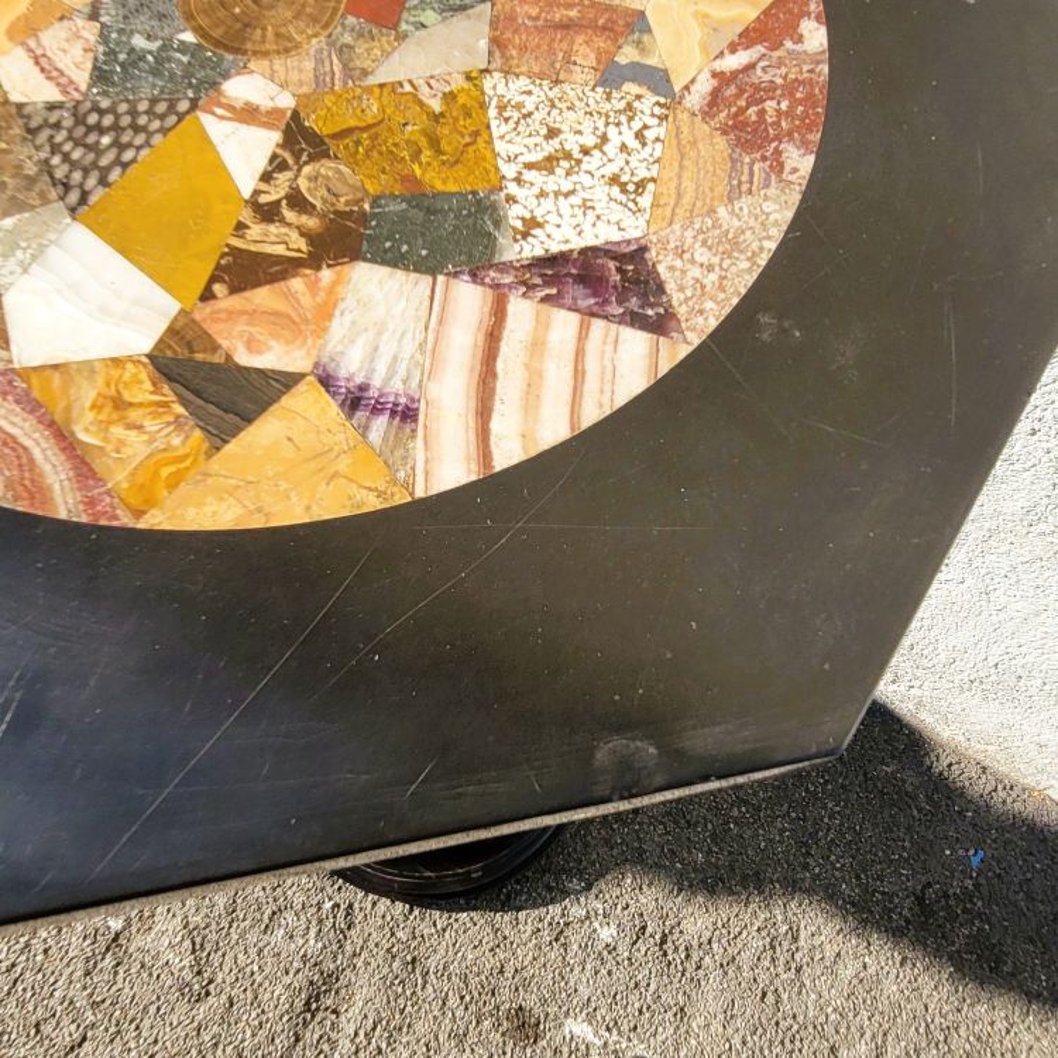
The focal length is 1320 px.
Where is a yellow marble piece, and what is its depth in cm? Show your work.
Location: (284, 471)
Endpoints: (140, 522), (371, 449)
Span in the image = √((371 − 140)² + (522 − 449)²) = 242 px
Physical span ≈ 9.3 cm
Distance = focal length × physical span ÷ span in the image = 1320 × 9.3 ÷ 242 = 50.7 cm
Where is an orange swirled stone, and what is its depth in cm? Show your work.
Location: (123, 425)
Endpoints: (34, 367), (185, 477)
Span in the image = √((185 − 34)² + (477 − 367)²) = 187 px
Physical span ≈ 7.0 cm
Distance = focal length × physical span ÷ span in the image = 1320 × 7.0 ÷ 187 = 49.4 cm
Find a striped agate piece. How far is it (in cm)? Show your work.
Location: (519, 381)
Endpoints: (421, 412), (689, 347)
Span in the image = √((689 − 421)² + (412 − 347)²) = 276 px
Physical span ≈ 10.9 cm
Distance = focal length × physical span ÷ span in the image = 1320 × 10.9 ÷ 276 = 52.1 cm
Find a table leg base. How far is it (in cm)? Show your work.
Location: (450, 866)
Endpoints: (343, 880), (557, 832)
Span in the image = √((557 − 343)² + (880 − 832)²) = 219 px
Physical span ≈ 12.5 cm
Distance = focal length × physical span ÷ span in the image = 1320 × 12.5 ÷ 219 = 75.3 cm
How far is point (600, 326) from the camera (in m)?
0.528
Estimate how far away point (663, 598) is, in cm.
51.5
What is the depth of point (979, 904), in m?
0.810
